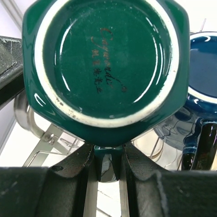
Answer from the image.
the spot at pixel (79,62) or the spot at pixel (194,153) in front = The spot at pixel (79,62).
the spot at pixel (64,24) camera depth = 8.2 cm.
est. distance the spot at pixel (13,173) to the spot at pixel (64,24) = 7.0 cm.
